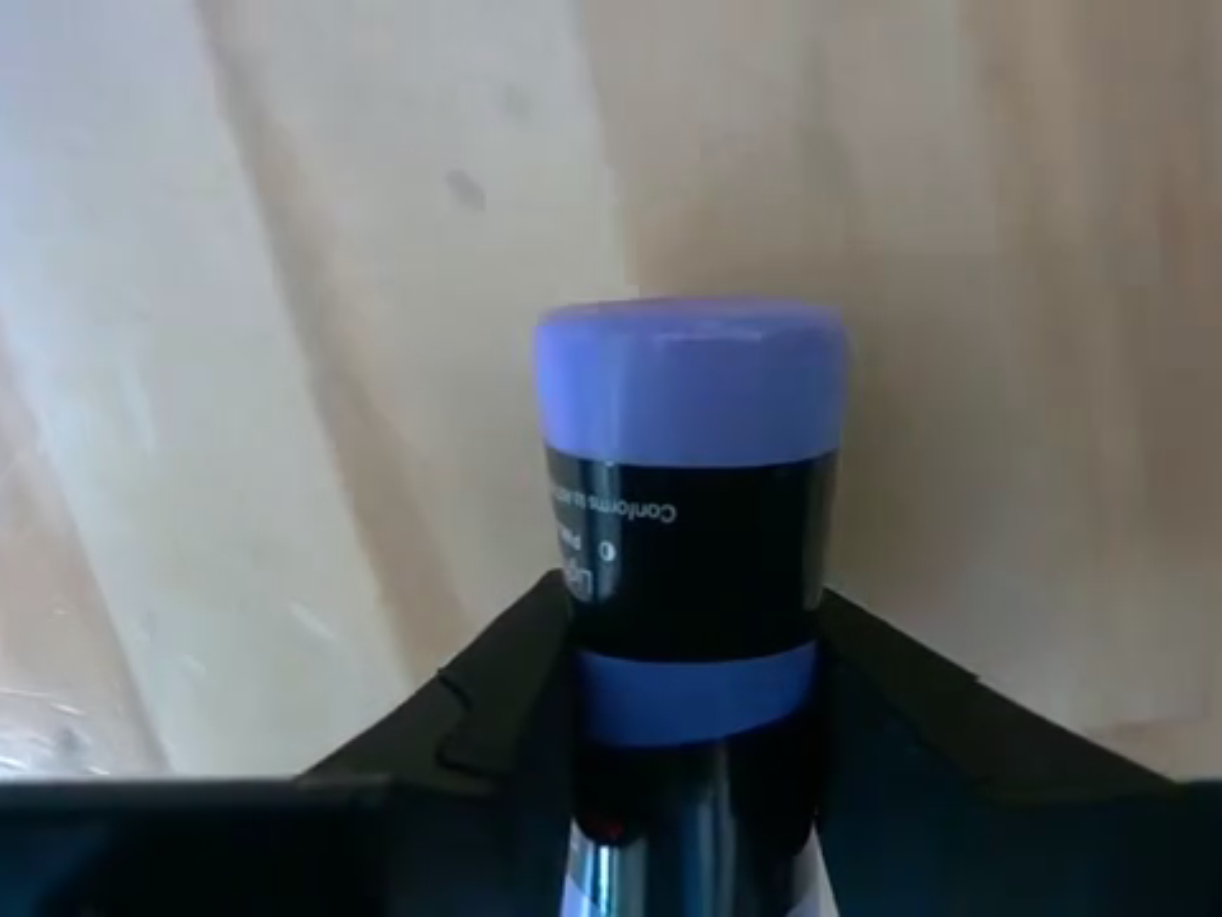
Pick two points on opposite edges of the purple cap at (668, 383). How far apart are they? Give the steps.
Actual span: about 3.1 cm
Endpoints: (538, 383), (843, 383)
Span in pixels = 843 - 538 = 305 px
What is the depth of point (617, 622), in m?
0.08
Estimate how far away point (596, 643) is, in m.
0.09
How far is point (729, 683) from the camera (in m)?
0.08
